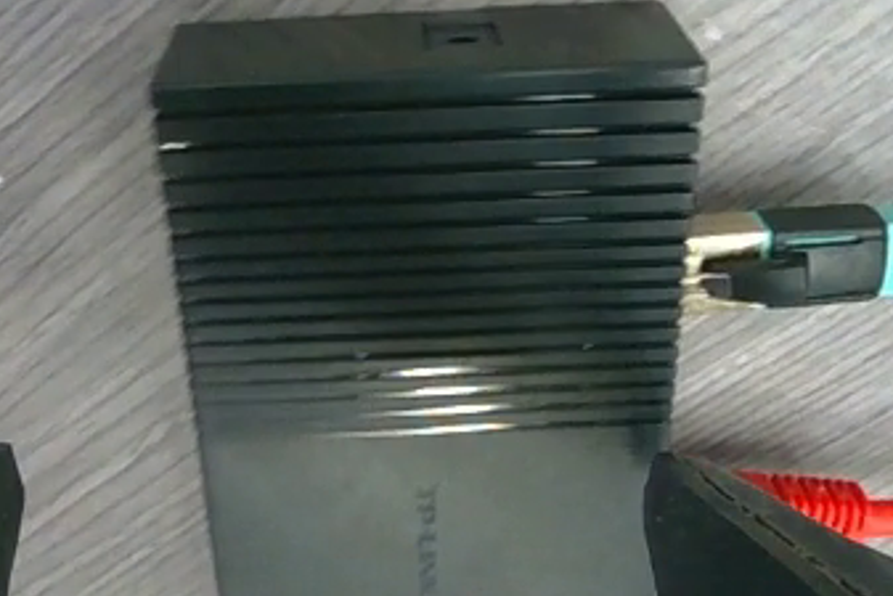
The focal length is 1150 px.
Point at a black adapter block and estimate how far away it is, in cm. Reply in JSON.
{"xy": [422, 165], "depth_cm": 13.8}
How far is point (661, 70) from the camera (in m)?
0.131
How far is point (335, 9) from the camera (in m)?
0.155
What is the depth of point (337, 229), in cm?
14.2
